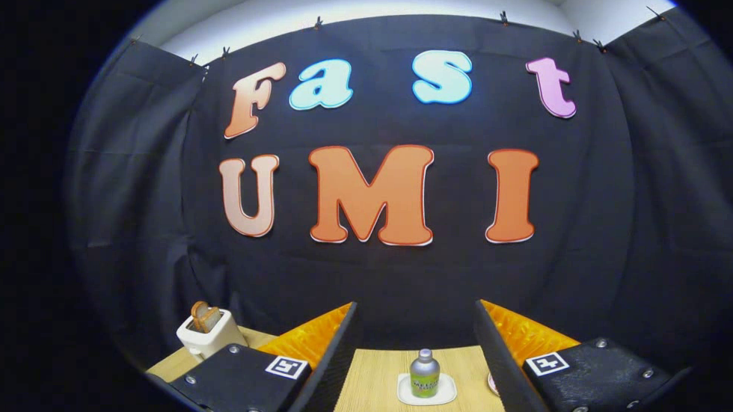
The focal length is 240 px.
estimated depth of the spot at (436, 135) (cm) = 61.8
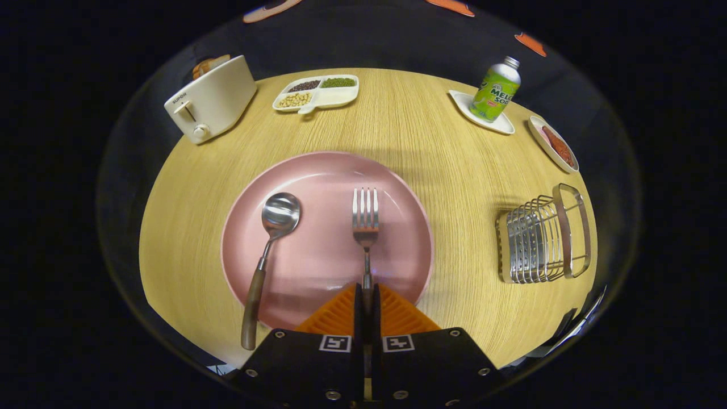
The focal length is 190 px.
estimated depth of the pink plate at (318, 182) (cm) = 19.6
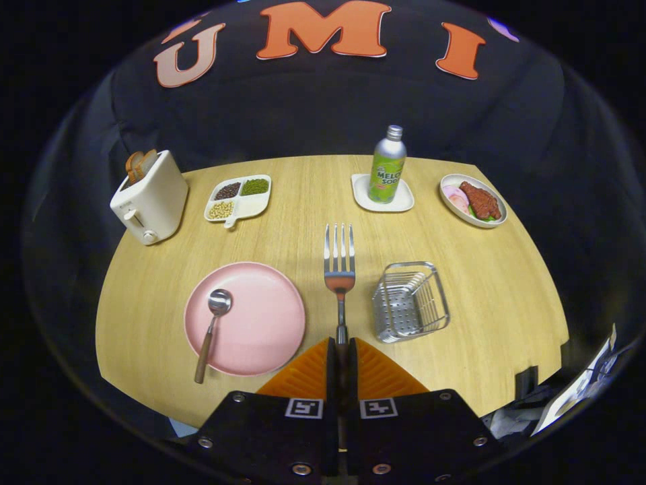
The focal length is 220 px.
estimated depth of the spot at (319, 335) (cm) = 29.6
